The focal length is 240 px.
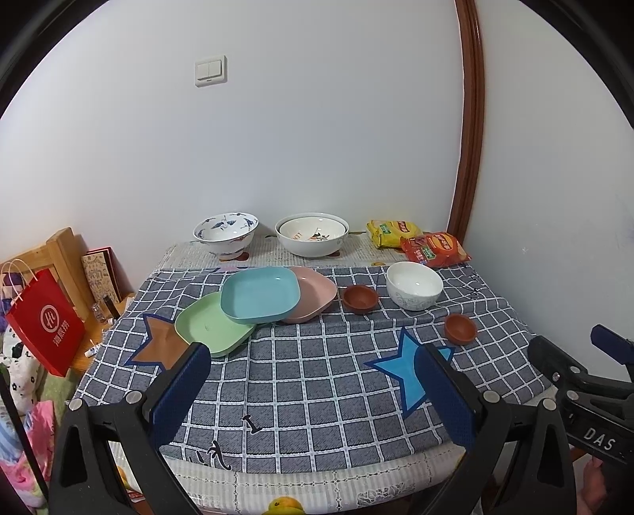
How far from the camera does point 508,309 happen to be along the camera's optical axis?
0.441 metres

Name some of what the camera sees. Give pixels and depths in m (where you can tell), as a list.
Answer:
- blue-patterned bowl (225, 234)
- pink plate (315, 293): 0.500 m
- green plate (210, 328): 0.422 m
- red paper bag (46, 323)
- blue plate (260, 292): 0.459 m
- white bowl (414, 284): 0.504 m

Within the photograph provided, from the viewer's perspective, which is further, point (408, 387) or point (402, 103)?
point (402, 103)

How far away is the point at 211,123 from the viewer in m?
0.536

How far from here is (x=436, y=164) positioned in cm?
67.7

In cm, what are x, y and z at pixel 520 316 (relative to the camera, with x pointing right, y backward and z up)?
(60.5, -51.1, -12.0)

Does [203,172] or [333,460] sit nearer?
[333,460]

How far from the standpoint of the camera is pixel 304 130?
0.587 m

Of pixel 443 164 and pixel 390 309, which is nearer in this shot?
pixel 390 309

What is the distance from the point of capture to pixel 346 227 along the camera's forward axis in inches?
25.63

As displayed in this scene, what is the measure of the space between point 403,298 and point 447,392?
0.380 m

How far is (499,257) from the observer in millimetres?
599

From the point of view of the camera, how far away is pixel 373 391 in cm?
32.3

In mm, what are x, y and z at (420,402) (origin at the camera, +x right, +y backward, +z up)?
(159, -301, -188)

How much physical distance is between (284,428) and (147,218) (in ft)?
2.421

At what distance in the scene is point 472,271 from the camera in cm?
58.4

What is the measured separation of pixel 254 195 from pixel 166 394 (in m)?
0.680

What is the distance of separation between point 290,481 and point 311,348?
8.60 inches
